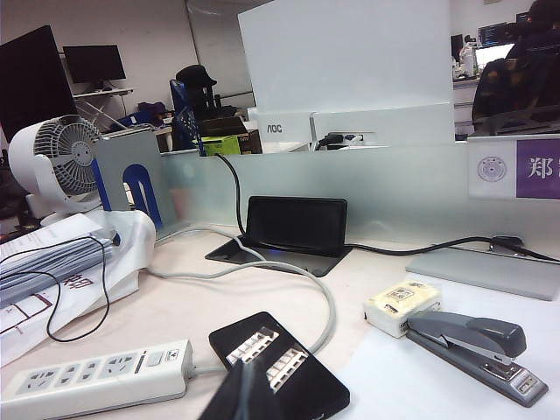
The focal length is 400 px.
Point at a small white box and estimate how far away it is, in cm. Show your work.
Location: (401, 307)
Edge pixels: (371, 324), (439, 290)
Apparent size = sqrt((439 - 371)^2 + (324 - 290)^2) = 76 px
True size: about 8.9 cm
Distance from the camera = focal length * true size / apparent size = 400 * 8.9 / 76 = 46.8 cm
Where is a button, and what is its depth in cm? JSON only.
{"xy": [156, 359], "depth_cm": 43.0}
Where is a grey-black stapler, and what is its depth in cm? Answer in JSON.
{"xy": [477, 346], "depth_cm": 36.7}
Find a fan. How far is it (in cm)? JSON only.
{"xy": [57, 162], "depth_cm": 96.1}
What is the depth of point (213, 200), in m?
0.914
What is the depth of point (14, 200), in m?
1.277
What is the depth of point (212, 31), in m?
4.695
